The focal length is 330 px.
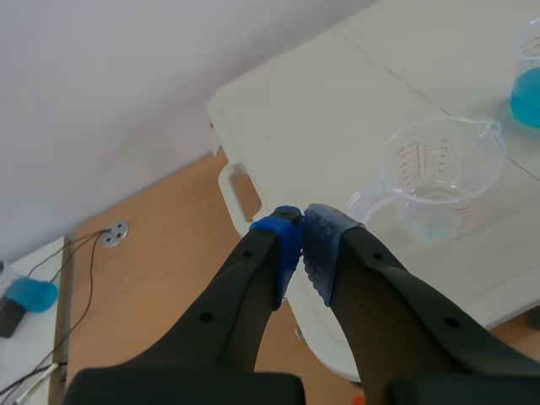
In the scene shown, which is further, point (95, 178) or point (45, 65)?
point (95, 178)

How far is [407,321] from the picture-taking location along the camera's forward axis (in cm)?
5.7

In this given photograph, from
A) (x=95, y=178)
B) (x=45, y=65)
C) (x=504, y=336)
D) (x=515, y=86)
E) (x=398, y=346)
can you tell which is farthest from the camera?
(x=95, y=178)

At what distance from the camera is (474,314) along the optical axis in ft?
0.898

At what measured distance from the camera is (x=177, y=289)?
643 mm

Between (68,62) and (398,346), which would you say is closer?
(398,346)

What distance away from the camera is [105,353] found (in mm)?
617

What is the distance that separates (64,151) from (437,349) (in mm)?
846

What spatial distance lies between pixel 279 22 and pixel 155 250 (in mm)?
560

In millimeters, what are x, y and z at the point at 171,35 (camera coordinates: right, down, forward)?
(-199, -343, 648)

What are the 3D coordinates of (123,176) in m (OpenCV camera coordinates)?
(-0.373, -0.081, 0.825)

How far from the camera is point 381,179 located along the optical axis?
281 mm

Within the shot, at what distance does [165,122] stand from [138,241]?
0.282 metres

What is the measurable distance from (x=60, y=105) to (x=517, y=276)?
30.97 inches

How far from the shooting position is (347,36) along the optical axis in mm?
569

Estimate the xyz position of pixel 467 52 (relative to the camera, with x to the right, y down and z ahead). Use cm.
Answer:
(26.8, -21.6, 45.2)

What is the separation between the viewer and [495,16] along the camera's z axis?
47.6cm

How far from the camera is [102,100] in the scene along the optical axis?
68.4cm

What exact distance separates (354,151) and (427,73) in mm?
162

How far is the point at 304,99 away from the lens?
51.3 centimetres

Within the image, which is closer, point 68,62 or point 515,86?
point 515,86

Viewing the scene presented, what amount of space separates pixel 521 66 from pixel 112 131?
732 millimetres

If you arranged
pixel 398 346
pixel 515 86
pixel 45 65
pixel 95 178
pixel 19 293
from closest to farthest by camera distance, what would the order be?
pixel 398 346 → pixel 515 86 → pixel 45 65 → pixel 19 293 → pixel 95 178
